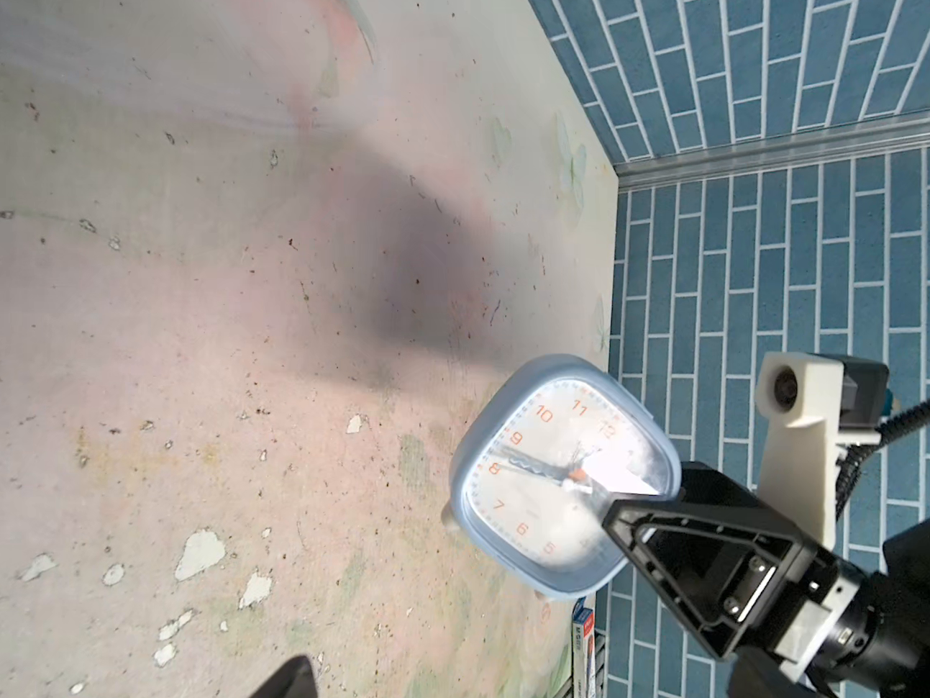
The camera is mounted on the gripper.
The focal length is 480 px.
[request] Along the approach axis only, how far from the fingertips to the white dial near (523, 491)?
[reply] 11 cm
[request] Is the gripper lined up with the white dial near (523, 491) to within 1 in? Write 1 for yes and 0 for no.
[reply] 0
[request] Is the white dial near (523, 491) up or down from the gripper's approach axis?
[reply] down
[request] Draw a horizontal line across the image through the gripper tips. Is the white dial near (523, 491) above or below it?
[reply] above
